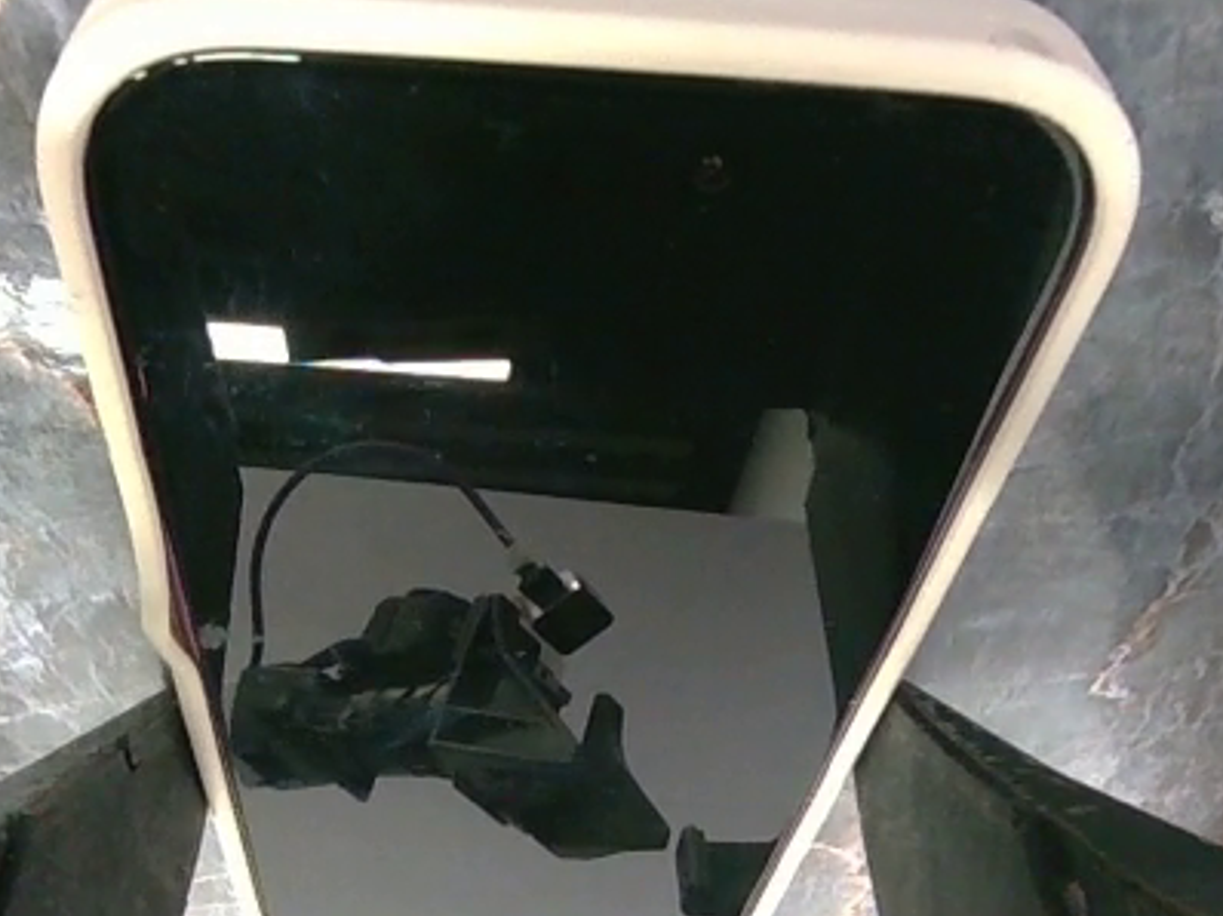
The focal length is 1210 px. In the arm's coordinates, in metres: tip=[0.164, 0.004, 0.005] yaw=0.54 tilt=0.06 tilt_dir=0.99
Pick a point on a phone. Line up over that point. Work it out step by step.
Phone: pixel (579, 327)
Going straight down, the gripper lands at: (526, 711)
Offset right in the image ≈ 0.005 m
Offset up in the image ≈ 0.067 m
Image right, in the arm's axes = (cos(yaw), sin(yaw)) = (cos(0.54), sin(0.54)) = (0.858, 0.514)
Image up, in the arm's axes = (-sin(yaw), cos(yaw)) = (-0.514, 0.858)
Move = offset right × image right + offset up × image up = 0.005 × (0.858, 0.514) + 0.067 × (-0.514, 0.858) = (-0.030, 0.060) m
New position = tip + move = (0.164, 0.004) + (-0.030, 0.060) = (0.134, 0.064) m
Length of the move = √((-0.030)² + 0.060²) = 0.067 m
Lined up already (within 0.02 m)? 0.067 ≥ 0.02, so no
